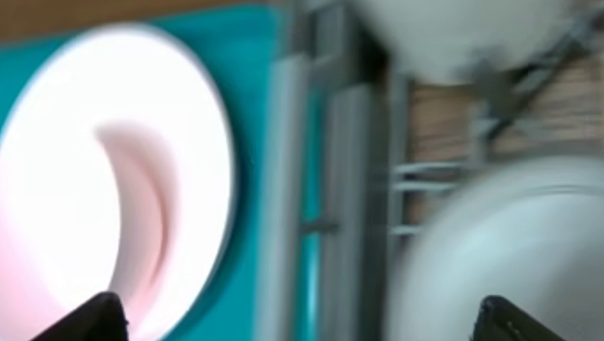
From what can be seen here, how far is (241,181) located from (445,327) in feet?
0.545

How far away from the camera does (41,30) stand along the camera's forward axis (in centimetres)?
40.4

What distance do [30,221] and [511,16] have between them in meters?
0.296

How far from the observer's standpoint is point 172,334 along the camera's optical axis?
31.6cm

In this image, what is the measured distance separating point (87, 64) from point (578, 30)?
0.271 m

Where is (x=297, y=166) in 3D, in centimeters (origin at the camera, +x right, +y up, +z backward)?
(-0.1, 0.1, -18.3)

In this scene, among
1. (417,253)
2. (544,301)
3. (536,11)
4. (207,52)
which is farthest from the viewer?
(207,52)

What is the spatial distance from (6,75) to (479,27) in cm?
34.7

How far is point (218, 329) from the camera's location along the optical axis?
303 mm

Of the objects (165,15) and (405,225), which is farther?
(165,15)

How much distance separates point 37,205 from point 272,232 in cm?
22.1

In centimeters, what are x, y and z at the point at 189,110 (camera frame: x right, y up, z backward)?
(-6.1, 3.3, -31.3)

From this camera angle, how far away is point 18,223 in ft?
1.151

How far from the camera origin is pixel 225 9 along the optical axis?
0.305 m

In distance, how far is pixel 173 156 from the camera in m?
0.323

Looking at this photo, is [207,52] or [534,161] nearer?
[534,161]

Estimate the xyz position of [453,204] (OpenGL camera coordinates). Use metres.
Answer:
(0.043, -0.009, -0.165)

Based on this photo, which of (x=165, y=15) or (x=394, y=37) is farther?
(x=165, y=15)

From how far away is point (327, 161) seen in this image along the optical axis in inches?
8.65

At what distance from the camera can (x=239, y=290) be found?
29.9 cm

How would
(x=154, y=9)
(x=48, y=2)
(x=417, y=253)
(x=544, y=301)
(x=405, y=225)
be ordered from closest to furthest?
(x=544, y=301) → (x=417, y=253) → (x=405, y=225) → (x=154, y=9) → (x=48, y=2)

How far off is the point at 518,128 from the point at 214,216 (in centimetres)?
15.2

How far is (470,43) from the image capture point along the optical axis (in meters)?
0.196
